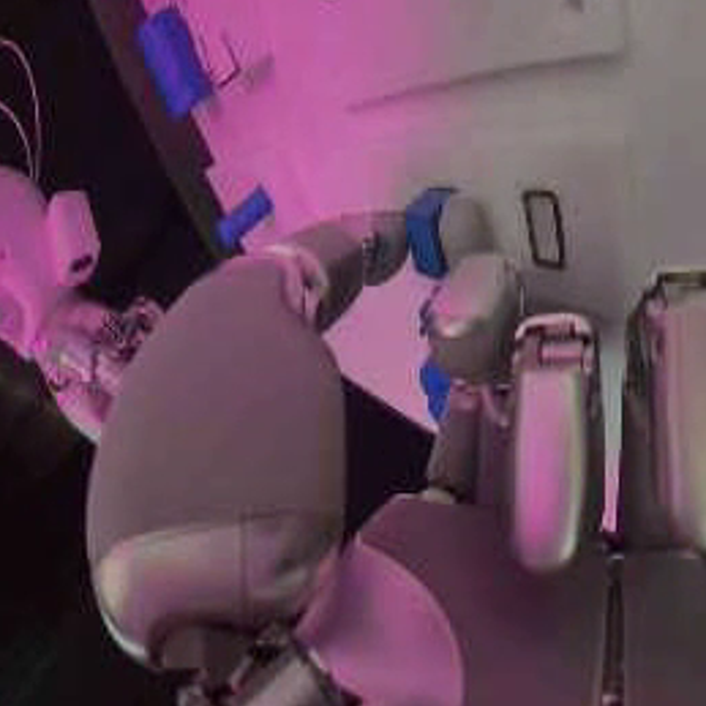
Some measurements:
camera range to the spot at pixel x=115, y=74: 48.5cm.
the small blue peg at x=429, y=230 camera depth: 12.0cm.
farther from viewpoint the spot at pixel x=652, y=50 vs the spot at pixel x=333, y=42: The spot at pixel x=333, y=42.
camera range to the spot at pixel x=353, y=194: 17.9cm.
